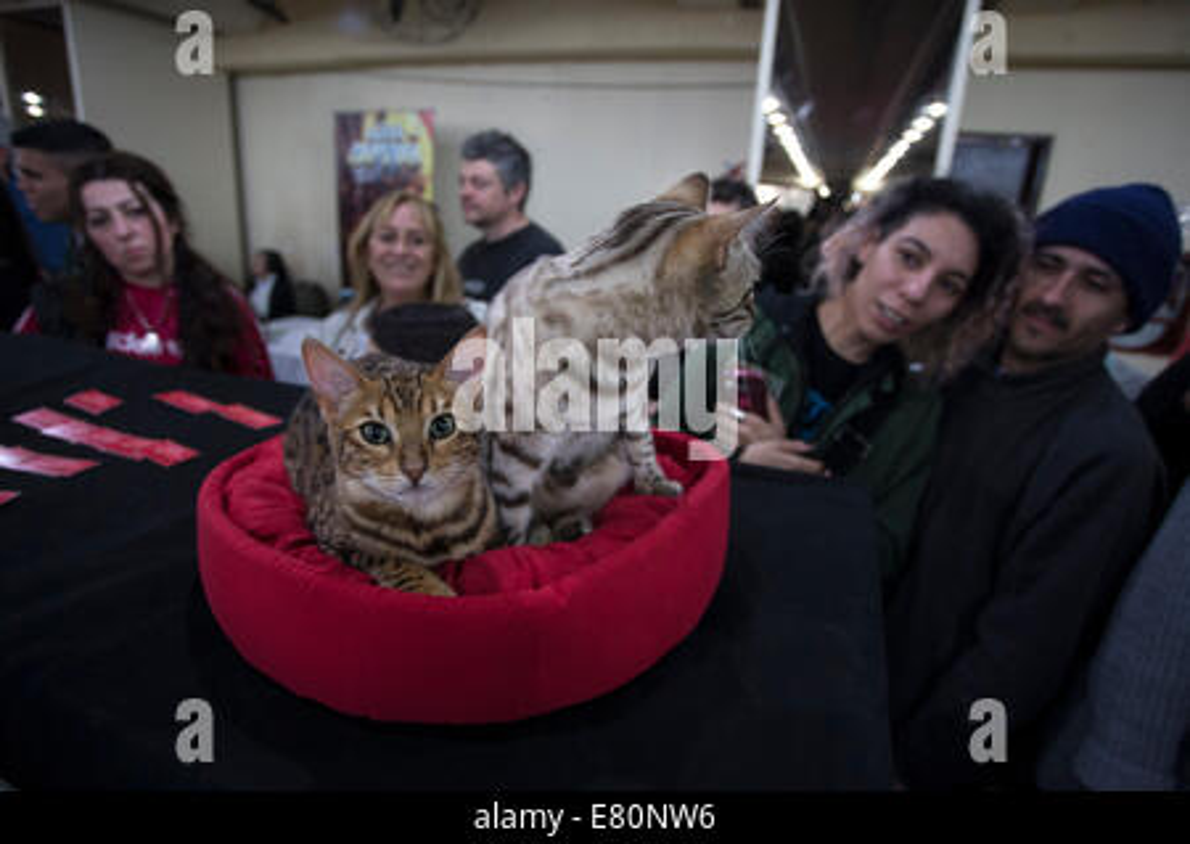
please estimate depth for the man wearing blue knit beanie near x=1030, y=504
=> Approx. 0.93 metres.
depth from camera for the woman with dark curly hair near x=879, y=342
=> Approx. 1.04 metres.
how far is pixel x=1043, y=408 from the woman with dark curly hair near x=879, y=342 in real life
=> Approx. 0.24 metres.
